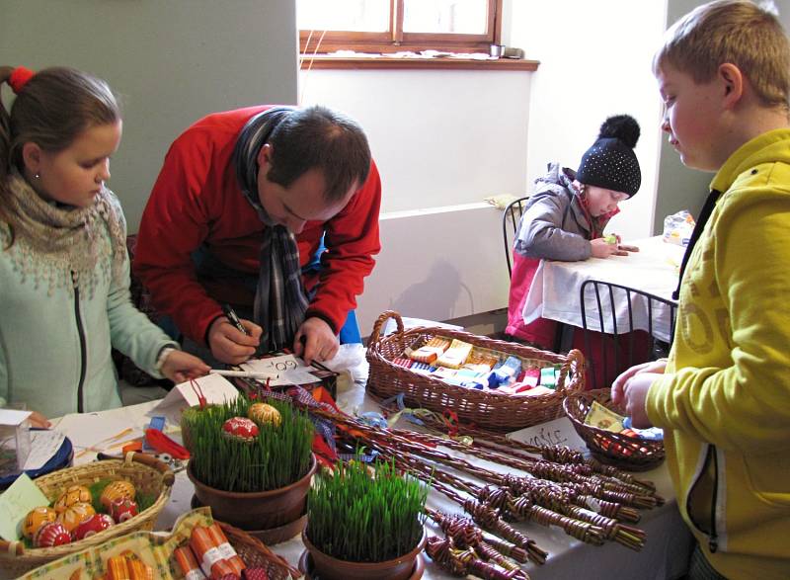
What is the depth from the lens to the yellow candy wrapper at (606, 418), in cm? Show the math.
Edge pixels: (588, 411), (624, 430)
Actual size across the view ≈ 8.0 cm
Apparent size = √((624 - 588)² + (430 - 411)²) = 41 px
Focal length ≈ 730 px
Distance from the camera = focal length · actual size / apparent size = 730 · 8.0 / 41 = 142.4 cm
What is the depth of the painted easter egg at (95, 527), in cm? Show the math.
Edge pixels: (72, 535), (112, 519)
Actual size across the view ≈ 6.0 cm
Apparent size = √((112 - 72)² + (535 - 519)²) = 43 px
Distance from the camera = focal length · actual size / apparent size = 730 · 6.0 / 43 = 101.9 cm
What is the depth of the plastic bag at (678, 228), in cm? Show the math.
Edge pixels: (683, 210), (683, 246)
Actual size across the view ≈ 17.0 cm
Apparent size = 246 - 210 = 36 px
Distance from the camera = focal length · actual size / apparent size = 730 · 17.0 / 36 = 344.7 cm
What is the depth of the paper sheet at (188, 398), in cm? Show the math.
Edge pixels: (148, 415), (232, 383)
Actual size across the view ≈ 18.0 cm
Apparent size = √((232 - 148)² + (415 - 383)²) = 90 px
Distance from the camera = focal length · actual size / apparent size = 730 · 18.0 / 90 = 146.0 cm
